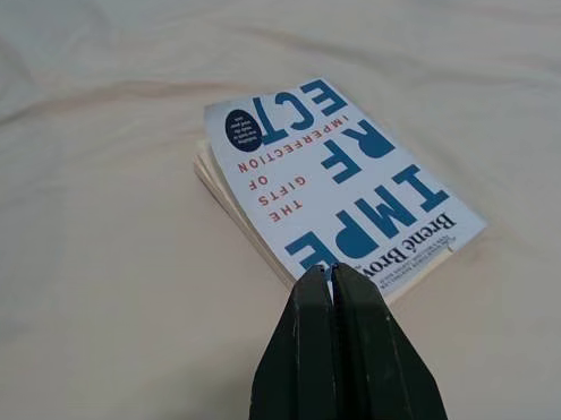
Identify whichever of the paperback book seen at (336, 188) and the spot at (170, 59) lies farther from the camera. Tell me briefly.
The spot at (170, 59) is farther.
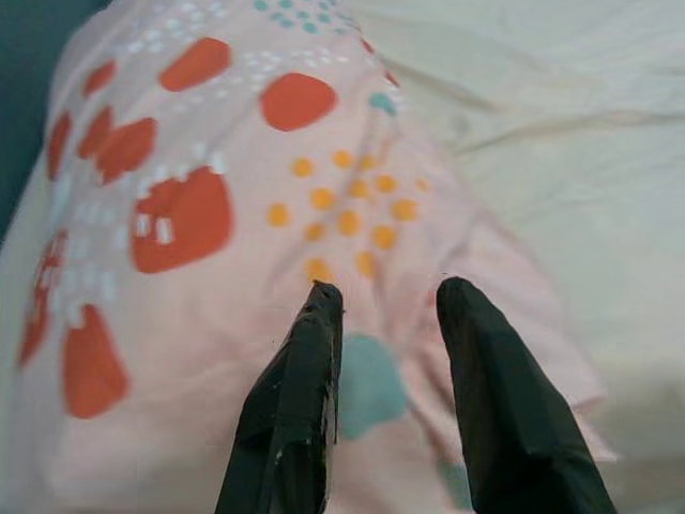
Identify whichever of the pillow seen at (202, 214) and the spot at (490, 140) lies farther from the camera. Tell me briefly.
The spot at (490, 140) is farther.
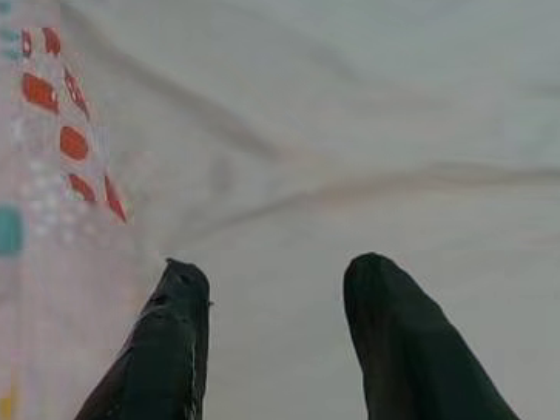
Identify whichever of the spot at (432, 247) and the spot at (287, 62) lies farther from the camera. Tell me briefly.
The spot at (287, 62) is farther.
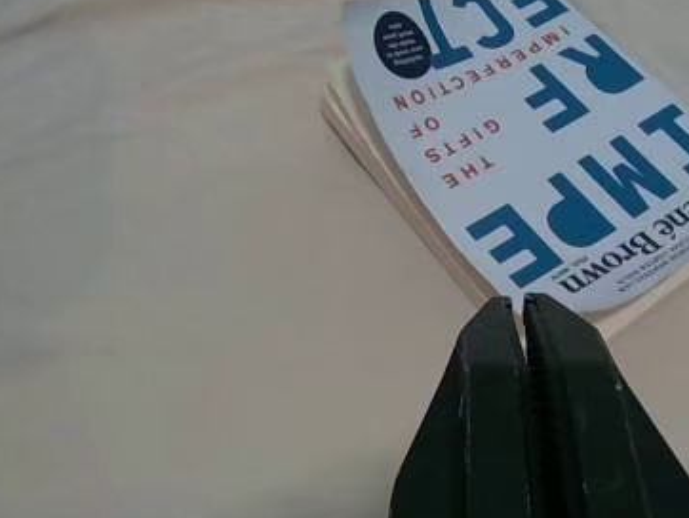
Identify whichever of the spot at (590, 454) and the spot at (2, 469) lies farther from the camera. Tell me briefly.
The spot at (2, 469) is farther.
